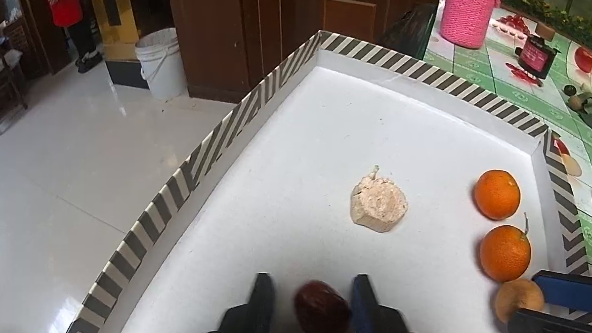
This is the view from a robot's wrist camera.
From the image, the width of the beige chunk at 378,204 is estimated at 3.0 cm.
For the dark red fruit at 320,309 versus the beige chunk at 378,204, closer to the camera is the dark red fruit.
